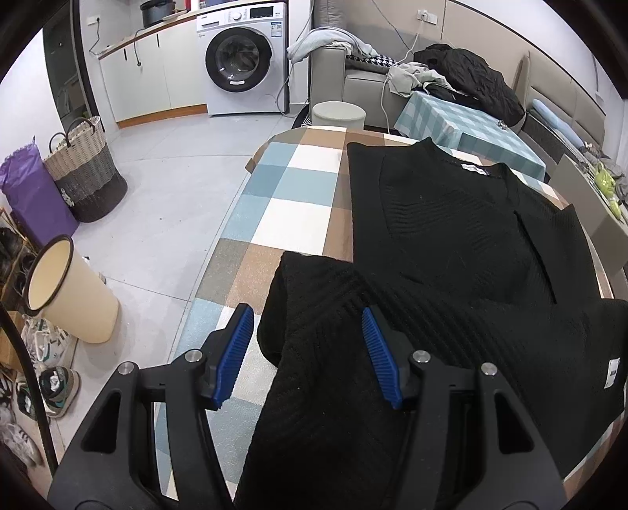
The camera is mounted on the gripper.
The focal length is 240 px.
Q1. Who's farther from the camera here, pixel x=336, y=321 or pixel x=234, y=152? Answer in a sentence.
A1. The farther one is pixel x=234, y=152.

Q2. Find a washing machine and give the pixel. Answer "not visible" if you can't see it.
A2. x=245, y=59

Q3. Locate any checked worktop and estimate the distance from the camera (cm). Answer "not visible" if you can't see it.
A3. x=290, y=204, 27.2 cm

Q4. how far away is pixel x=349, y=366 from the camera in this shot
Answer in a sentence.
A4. That's 12.7 cm.

